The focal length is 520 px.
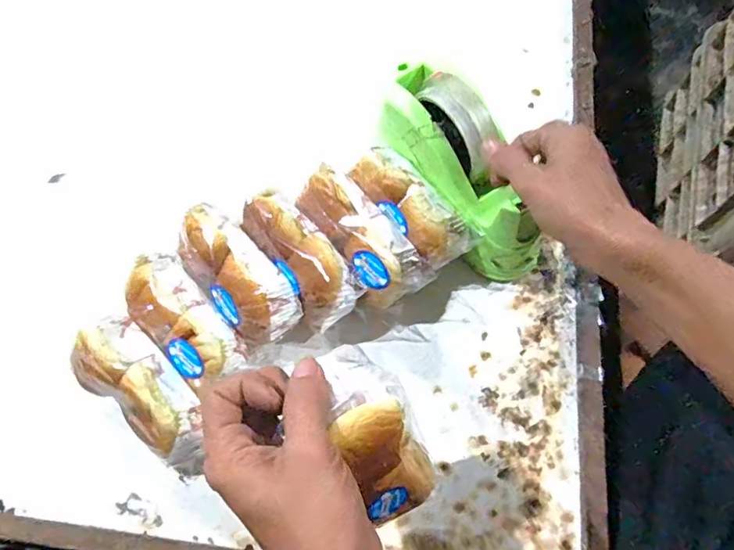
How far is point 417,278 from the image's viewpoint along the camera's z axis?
44.8 centimetres

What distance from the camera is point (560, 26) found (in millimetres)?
591

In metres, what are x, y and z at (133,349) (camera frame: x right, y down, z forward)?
(-0.185, 0.059, 0.411)

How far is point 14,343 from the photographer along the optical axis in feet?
1.563

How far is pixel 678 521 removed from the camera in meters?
0.383

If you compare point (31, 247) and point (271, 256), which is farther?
point (31, 247)

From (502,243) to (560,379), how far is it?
5.18 inches

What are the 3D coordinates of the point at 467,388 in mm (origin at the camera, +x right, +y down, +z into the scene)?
(88, 99, 455)

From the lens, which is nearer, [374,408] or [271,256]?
[374,408]

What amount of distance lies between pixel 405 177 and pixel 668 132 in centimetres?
59.7

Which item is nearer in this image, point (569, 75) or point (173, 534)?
point (173, 534)

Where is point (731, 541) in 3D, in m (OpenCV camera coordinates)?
(0.252, 0.184, 0.359)

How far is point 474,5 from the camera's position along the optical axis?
616mm

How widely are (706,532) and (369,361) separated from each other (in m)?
0.279

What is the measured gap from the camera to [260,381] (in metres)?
0.276

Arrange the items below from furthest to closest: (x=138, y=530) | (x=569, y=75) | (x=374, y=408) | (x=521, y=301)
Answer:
1. (x=569, y=75)
2. (x=521, y=301)
3. (x=138, y=530)
4. (x=374, y=408)

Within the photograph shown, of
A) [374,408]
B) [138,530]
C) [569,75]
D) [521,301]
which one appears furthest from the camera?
[569,75]

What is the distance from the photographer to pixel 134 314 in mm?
437

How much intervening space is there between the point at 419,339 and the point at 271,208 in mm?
174

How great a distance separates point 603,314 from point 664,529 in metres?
0.171

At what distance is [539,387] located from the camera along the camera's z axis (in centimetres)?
45.3

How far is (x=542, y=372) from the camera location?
1.504 feet

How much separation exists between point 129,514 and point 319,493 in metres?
0.274
